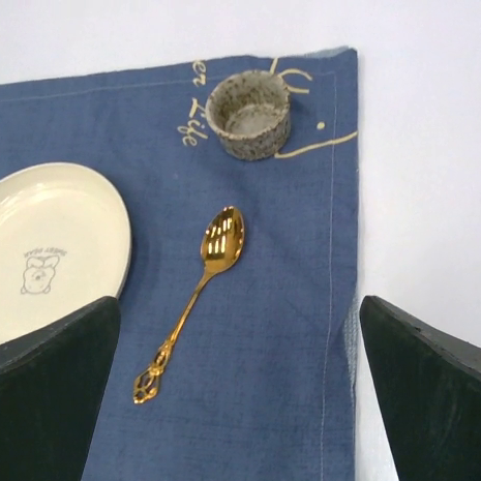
Input: How big is the sideways gap from the hand to the plate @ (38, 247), and which way?
Output: Left 0.188 m
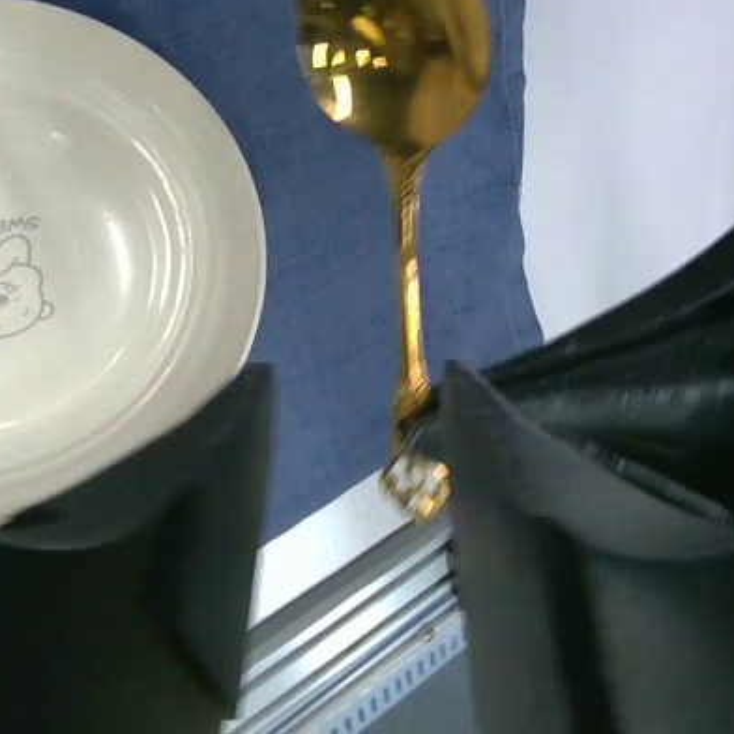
Input: How big is the sideways gap from the hand to the plate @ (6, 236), and which way?
Output: Left 0.124 m
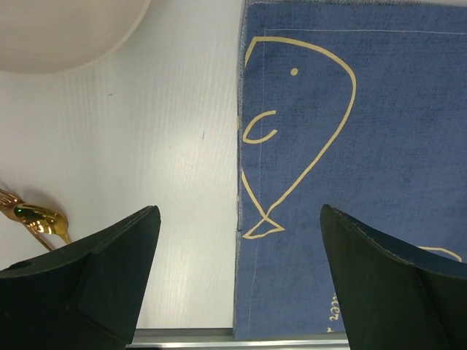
Input: How big is the sideways gap from the hand to the gold fork @ (9, 200), and which way?
Output: Left 0.219 m
